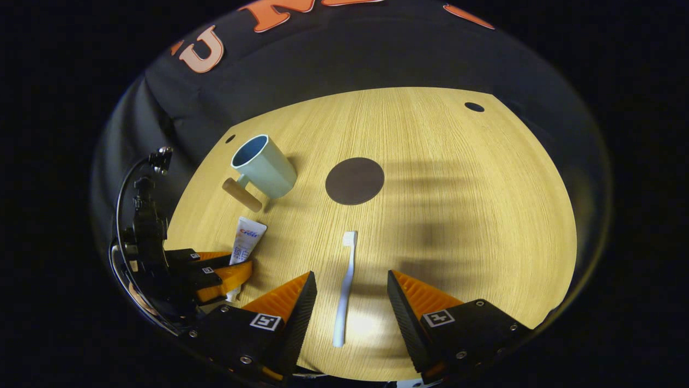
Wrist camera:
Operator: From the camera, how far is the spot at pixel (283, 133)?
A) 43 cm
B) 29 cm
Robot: A
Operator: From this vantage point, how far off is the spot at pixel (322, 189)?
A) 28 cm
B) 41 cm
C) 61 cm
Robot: A
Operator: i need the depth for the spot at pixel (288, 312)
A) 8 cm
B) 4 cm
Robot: A
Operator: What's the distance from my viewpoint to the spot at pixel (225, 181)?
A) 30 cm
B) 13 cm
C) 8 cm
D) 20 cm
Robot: D
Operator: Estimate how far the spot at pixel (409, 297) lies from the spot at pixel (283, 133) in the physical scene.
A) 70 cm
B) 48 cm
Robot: B
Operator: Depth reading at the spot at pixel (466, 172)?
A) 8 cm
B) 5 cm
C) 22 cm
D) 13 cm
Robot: C
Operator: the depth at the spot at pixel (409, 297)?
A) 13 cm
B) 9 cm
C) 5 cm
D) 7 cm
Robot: B
